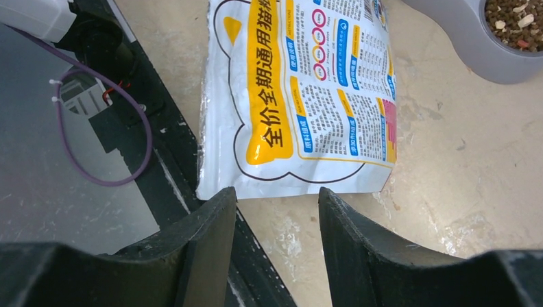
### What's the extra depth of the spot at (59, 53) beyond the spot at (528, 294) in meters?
0.347 meters

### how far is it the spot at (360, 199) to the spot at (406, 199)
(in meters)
0.068 meters

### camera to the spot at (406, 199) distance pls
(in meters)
0.431 meters

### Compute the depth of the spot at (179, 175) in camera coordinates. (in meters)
0.452 meters

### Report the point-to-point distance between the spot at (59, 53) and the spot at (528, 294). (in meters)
0.476 meters

